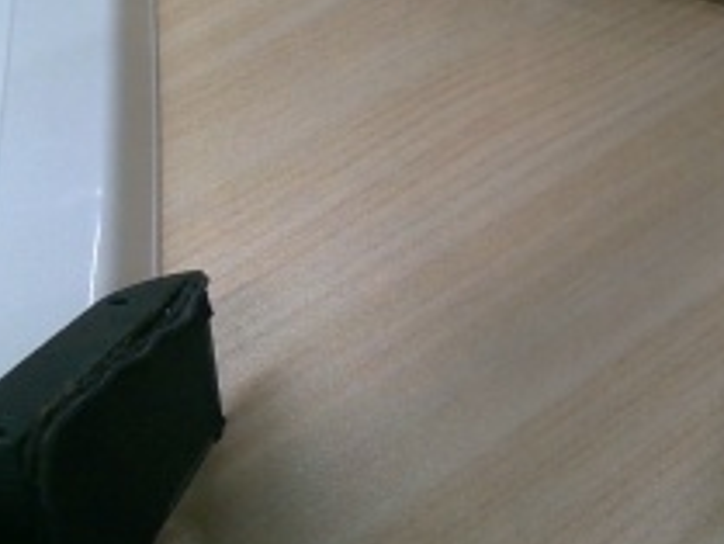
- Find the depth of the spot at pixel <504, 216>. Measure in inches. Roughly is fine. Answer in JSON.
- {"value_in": 5}
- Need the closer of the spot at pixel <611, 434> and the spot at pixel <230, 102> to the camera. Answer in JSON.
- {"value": "spot at pixel <611, 434>"}
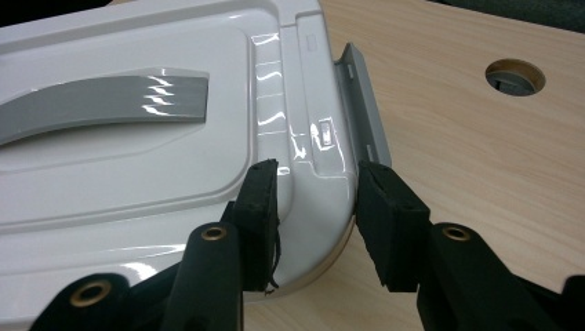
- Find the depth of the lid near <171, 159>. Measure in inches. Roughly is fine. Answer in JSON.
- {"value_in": 4}
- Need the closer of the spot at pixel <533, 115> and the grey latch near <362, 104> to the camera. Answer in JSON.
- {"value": "grey latch near <362, 104>"}
